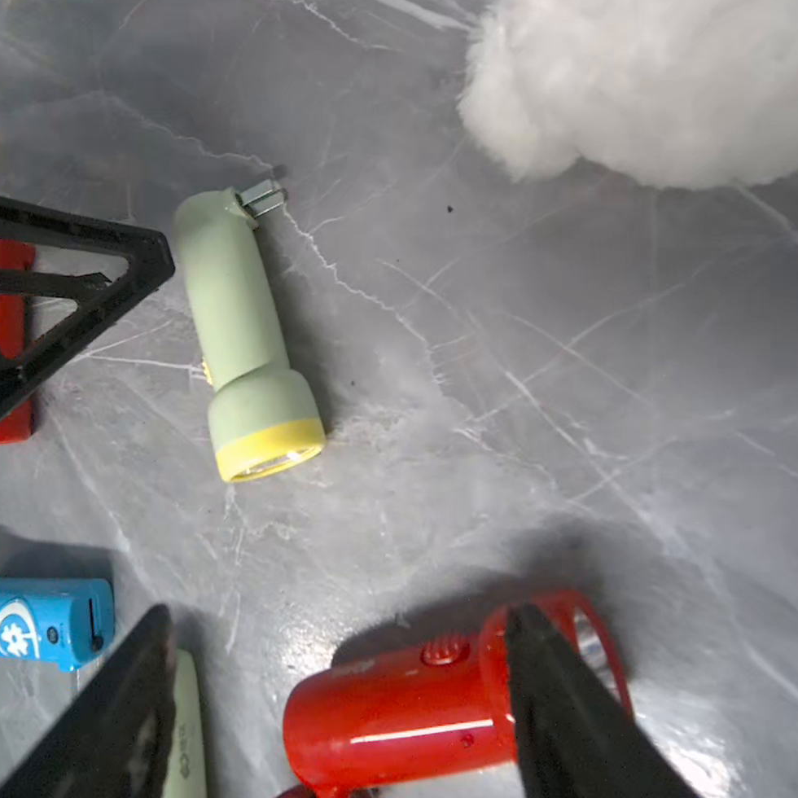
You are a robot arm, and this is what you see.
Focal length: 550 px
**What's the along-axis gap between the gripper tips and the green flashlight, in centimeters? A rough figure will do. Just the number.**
12

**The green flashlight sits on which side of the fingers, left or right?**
left

